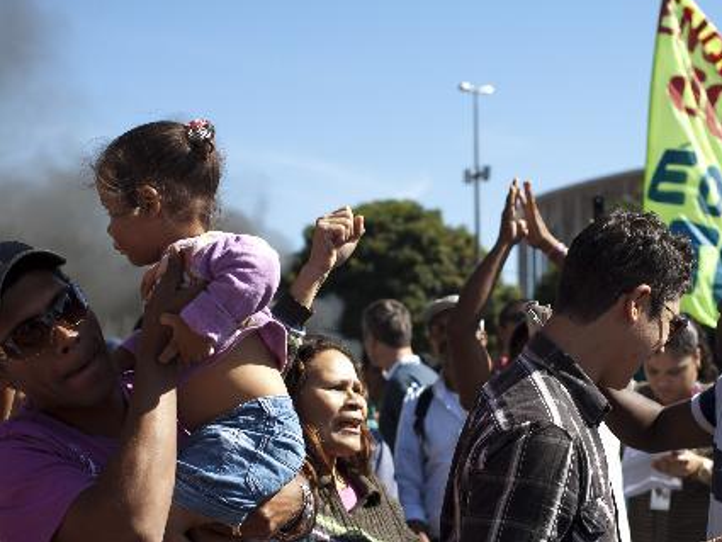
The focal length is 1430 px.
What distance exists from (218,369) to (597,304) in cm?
74

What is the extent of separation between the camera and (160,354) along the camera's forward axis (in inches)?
91.4

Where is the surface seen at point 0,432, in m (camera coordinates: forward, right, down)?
(2.40, -0.61, 0.27)

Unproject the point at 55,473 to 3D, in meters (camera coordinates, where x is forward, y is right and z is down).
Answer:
(2.30, -0.49, 0.33)

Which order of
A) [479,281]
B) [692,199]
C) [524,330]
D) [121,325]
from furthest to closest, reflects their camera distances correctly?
[121,325], [692,199], [524,330], [479,281]

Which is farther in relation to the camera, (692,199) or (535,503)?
(692,199)

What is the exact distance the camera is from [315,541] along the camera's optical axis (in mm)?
3372

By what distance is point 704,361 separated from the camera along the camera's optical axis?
800cm

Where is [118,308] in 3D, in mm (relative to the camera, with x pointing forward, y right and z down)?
(21608, -3670, 569)

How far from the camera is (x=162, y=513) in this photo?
7.28 feet

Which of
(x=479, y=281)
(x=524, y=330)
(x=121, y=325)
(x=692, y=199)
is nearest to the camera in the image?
(x=479, y=281)

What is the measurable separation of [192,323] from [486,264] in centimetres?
225

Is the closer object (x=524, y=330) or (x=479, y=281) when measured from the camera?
(x=479, y=281)

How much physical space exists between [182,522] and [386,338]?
5.83 meters

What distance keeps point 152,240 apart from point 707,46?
627cm

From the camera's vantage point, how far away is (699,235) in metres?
7.68

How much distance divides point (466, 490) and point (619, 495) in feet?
6.58

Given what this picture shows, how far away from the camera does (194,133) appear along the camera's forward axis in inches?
111

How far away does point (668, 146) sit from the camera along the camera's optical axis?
799cm

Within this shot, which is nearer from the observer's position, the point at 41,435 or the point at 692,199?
the point at 41,435

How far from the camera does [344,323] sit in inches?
1933

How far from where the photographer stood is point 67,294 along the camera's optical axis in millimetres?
2420

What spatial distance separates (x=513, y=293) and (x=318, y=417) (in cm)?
4124
